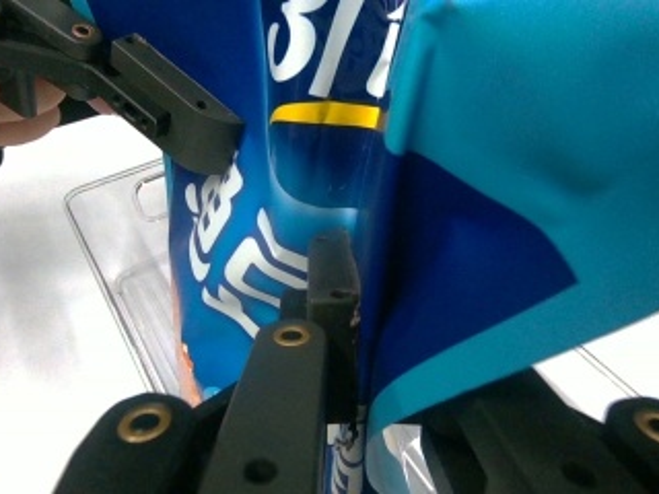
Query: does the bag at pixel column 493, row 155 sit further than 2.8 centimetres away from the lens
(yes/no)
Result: Yes
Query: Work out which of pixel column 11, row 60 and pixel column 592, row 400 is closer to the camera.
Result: Pixel column 11, row 60, by the look of it.
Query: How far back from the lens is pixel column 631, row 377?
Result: Its depth is about 26.6 centimetres.
